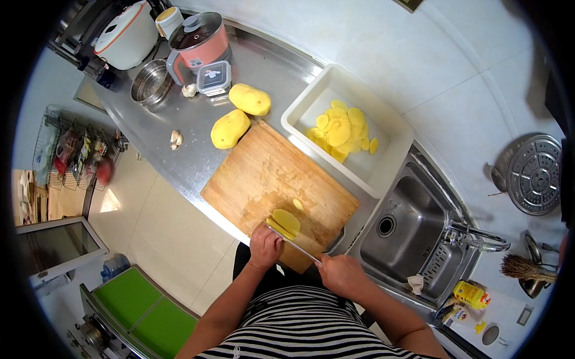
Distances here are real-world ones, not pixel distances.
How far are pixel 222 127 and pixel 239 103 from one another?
0.07 metres

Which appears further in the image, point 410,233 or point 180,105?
point 410,233

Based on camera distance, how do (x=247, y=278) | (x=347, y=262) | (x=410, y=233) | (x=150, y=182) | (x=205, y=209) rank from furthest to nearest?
(x=150, y=182) > (x=410, y=233) > (x=205, y=209) > (x=247, y=278) > (x=347, y=262)

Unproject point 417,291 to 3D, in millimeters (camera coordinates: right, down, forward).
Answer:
(514, 457, 528)

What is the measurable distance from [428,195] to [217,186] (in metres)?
0.76

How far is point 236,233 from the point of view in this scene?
462 millimetres

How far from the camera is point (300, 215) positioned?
0.47 m

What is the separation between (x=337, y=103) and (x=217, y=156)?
372 mm

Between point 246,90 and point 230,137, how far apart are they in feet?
0.42

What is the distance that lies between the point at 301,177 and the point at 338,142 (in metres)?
0.14

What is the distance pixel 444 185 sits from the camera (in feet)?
1.68

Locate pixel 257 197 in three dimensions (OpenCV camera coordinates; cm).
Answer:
(-8.9, 4.2, 46.2)

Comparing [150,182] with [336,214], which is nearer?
[336,214]

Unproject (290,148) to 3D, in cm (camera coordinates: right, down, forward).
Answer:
(-0.7, -8.3, 46.9)

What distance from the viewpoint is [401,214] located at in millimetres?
733

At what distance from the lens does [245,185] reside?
46.0 cm

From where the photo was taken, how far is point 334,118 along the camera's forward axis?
0.48m

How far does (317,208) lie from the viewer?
1.552ft

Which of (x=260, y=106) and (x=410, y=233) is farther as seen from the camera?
(x=410, y=233)

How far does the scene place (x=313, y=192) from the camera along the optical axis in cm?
47.3

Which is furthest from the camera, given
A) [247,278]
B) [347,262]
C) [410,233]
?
[410,233]

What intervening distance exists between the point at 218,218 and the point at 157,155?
27.9cm

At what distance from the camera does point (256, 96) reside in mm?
411
